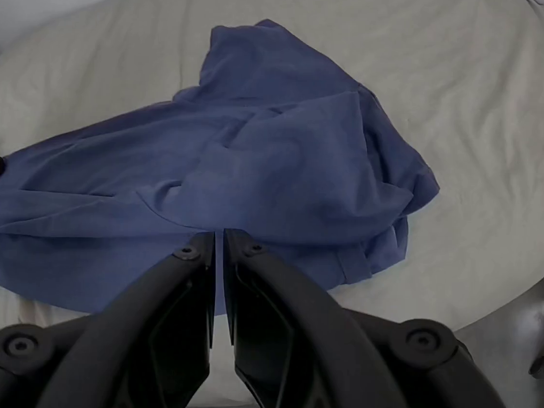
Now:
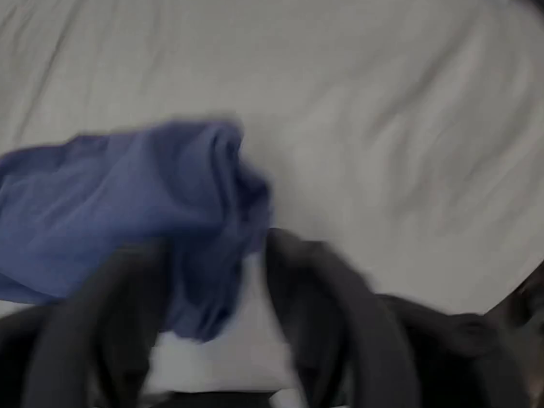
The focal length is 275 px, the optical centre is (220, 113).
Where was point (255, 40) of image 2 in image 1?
[372, 59]
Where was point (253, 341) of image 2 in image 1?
[439, 289]
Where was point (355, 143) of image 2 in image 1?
[469, 133]
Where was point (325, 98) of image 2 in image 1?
[440, 101]
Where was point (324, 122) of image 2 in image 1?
[445, 120]
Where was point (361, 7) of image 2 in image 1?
[441, 24]
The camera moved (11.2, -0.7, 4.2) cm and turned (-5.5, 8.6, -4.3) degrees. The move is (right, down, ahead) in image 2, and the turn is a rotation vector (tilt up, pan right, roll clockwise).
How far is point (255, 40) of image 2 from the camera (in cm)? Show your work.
Match in image 1: (372, 59)
Lens distortion: too large to triangulate
Depth by eye ≈ 28.7 cm
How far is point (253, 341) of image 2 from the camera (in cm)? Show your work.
Match in image 1: (439, 289)
Lens distortion: too large to triangulate
Depth by eye ≈ 12.7 cm
